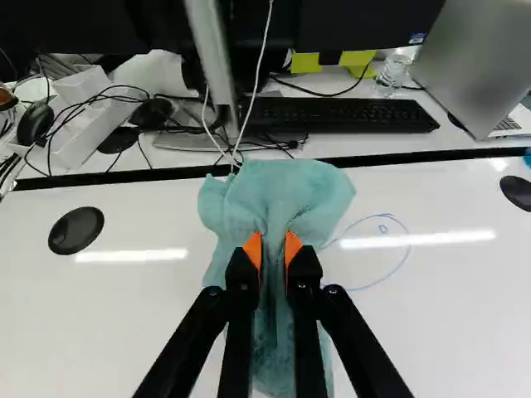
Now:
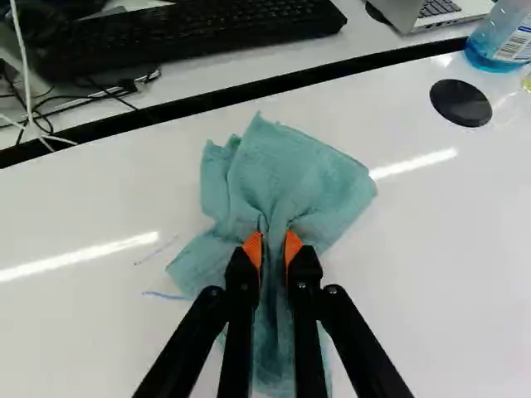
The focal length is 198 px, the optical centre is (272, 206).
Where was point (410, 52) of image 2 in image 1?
[482, 152]
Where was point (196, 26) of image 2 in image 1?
[338, 115]
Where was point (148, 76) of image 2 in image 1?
[304, 140]
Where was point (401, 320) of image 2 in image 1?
[488, 338]
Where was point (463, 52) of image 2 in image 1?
[523, 157]
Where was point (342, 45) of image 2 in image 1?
[432, 140]
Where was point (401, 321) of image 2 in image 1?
[488, 339]
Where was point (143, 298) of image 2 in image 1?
hidden
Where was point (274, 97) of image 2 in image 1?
[385, 167]
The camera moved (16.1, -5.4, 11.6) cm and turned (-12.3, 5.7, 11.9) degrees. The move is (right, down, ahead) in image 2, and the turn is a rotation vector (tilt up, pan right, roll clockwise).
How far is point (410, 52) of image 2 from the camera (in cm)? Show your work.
Match in image 1: (482, 152)
Lens distortion: too large to triangulate
Estimated depth: about 31.5 cm
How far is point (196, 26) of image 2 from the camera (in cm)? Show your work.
Match in image 1: (338, 115)
Lens distortion: small
Without the rotation = (338, 115) rotated by (12.3, -5.7, -11.9) degrees = (298, 49)
Disparity in x = 298 - 196 = 102 px
Pixels from centre = 298 - 272 = 26 px
Depth = (focal length * move right - pixels from centre * move ahead) / disparity = (198 * 16.1 - 26 * 11.6) / 102 = (3187.8 - 301.6) / 102 = 2886.2 / 102 = 28.3 cm
